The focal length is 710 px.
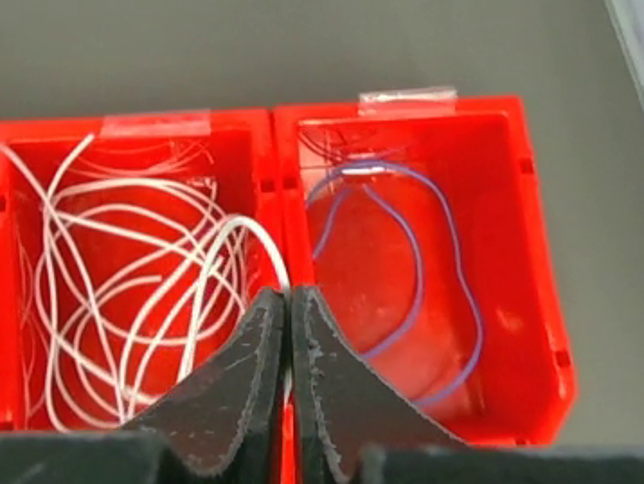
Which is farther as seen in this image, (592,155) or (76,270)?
(592,155)

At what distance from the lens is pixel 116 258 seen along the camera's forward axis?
0.361 m

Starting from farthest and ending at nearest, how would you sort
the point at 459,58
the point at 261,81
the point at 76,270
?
the point at 459,58, the point at 261,81, the point at 76,270

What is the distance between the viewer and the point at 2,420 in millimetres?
270

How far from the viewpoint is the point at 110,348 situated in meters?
0.353

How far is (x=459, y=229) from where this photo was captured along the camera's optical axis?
1.288ft

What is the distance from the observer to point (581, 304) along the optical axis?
0.410m

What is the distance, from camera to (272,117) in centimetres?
31.0

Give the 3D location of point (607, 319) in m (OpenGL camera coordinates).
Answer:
(0.165, -0.044, -0.412)

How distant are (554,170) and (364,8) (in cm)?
14.9

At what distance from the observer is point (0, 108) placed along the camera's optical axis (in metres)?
0.363

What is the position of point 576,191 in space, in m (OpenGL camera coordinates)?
(0.152, 0.030, -0.421)

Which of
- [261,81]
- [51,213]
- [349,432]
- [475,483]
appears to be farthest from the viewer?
[261,81]

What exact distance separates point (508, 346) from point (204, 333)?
15.2 centimetres

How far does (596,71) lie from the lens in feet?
1.439

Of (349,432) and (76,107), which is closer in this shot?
(349,432)

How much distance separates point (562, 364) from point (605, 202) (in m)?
0.144

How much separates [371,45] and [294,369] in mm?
336

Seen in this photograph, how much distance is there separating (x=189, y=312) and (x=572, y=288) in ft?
0.715

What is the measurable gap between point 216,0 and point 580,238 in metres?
0.252

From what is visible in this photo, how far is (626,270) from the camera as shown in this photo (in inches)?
16.52

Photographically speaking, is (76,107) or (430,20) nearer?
(76,107)

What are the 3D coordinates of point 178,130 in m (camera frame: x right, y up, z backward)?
(-0.061, 0.048, -0.297)
